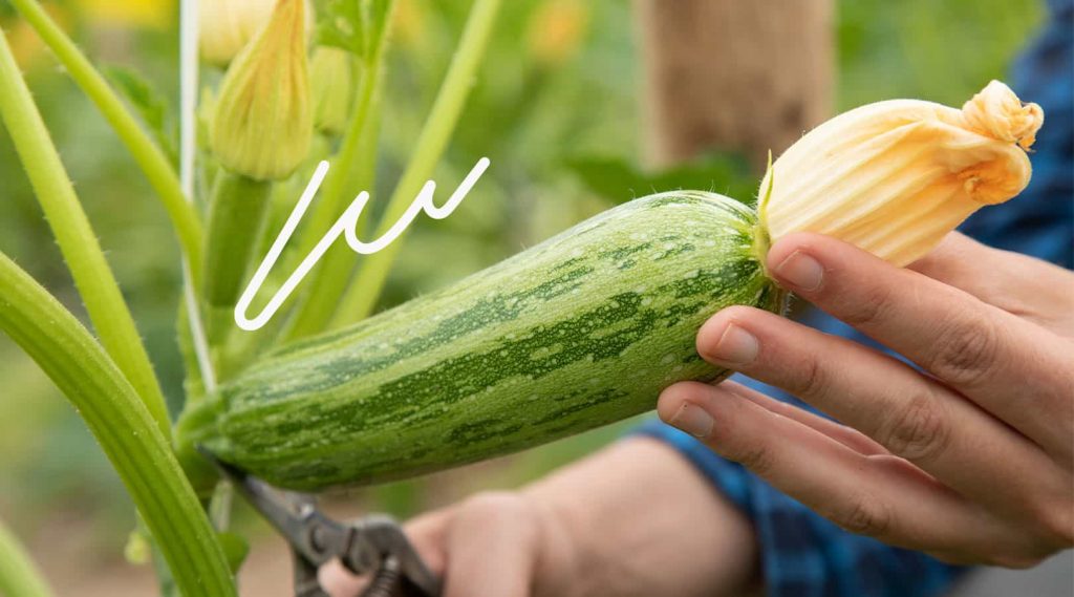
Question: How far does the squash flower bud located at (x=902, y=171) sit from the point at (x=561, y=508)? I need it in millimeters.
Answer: The estimated distance from the squash flower bud located at (x=902, y=171) to the point at (x=561, y=508) is 273 mm.

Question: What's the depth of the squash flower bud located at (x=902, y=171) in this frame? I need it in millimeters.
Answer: The z-distance from the camera to the squash flower bud located at (x=902, y=171) is 475 mm.

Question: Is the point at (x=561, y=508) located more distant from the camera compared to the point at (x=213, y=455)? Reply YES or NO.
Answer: YES

